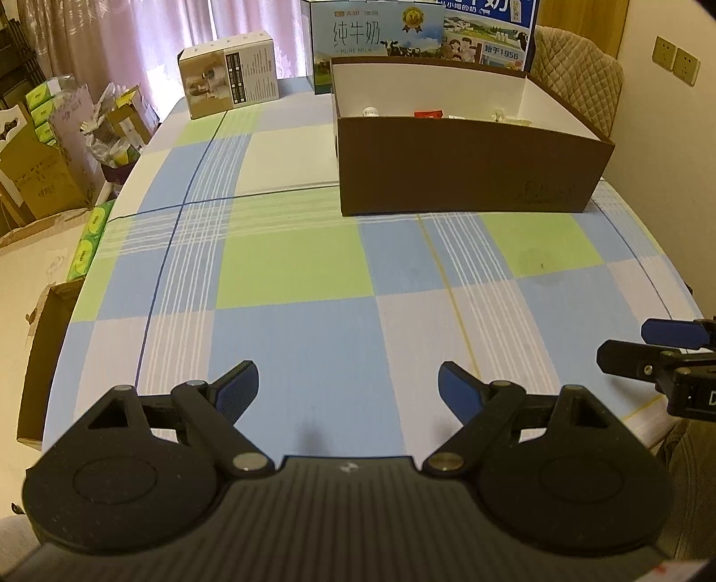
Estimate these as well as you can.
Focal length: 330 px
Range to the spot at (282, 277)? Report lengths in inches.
From where the picture was taken, the spot at (282, 277) is about 12.5 in away.
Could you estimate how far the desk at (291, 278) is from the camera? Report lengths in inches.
The estimated depth of the desk at (291, 278) from the camera is 12.4 in.
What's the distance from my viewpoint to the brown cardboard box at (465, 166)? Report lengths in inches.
From the lens, the brown cardboard box at (465, 166) is about 12.6 in away.
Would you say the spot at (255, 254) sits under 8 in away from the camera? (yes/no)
no
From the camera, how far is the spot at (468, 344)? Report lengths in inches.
Along the camera's viewing axis, the spot at (468, 344) is 10.6 in out.
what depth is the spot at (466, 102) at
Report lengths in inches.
The distance from the camera to the spot at (466, 102) is 19.1 in.
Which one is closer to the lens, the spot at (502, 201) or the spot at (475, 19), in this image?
Of the spot at (502, 201) and the spot at (475, 19), the one in front from the camera's view is the spot at (502, 201).
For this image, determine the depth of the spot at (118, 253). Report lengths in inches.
The spot at (118, 253) has a depth from the camera of 13.5 in.
